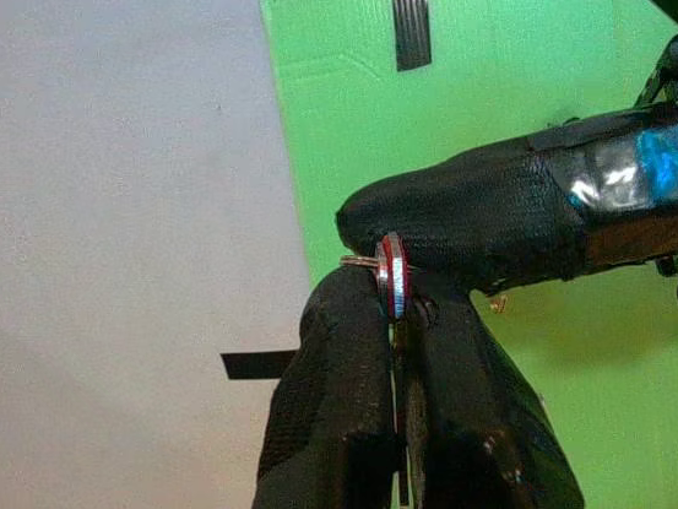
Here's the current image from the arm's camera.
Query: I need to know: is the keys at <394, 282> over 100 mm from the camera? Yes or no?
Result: No.
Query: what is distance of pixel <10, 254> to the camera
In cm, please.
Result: The depth is 32.4 cm.
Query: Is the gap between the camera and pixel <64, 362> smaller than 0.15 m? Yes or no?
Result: No.
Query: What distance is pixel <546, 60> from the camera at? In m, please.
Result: Looks like 0.243 m.
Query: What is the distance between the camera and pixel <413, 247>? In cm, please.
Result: Looks like 9.6 cm.
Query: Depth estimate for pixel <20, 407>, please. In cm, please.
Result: Maybe 33.7 cm.
